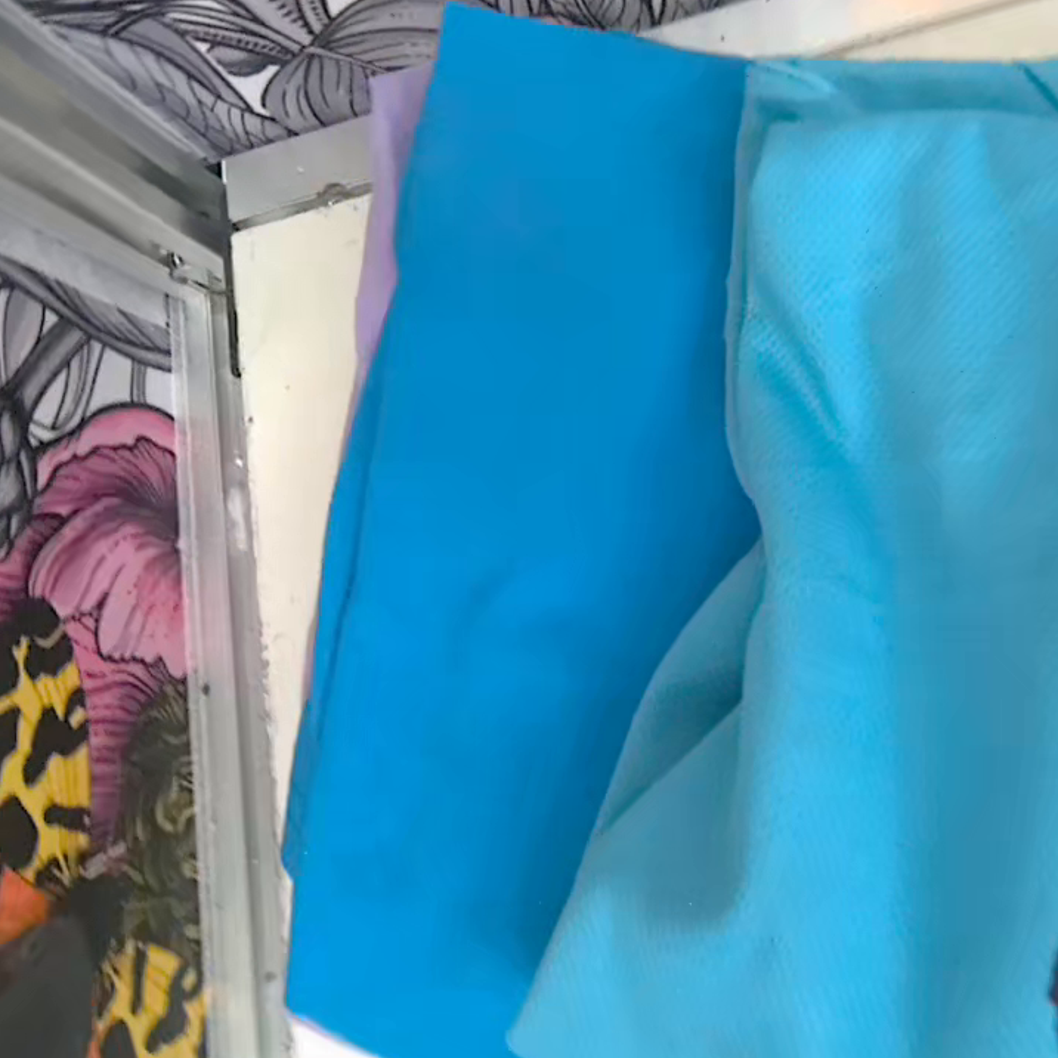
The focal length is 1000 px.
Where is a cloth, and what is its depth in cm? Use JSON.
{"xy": [538, 520], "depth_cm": 21.2}
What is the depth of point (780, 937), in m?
0.158
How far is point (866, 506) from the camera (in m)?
0.181
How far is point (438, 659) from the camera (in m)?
0.213
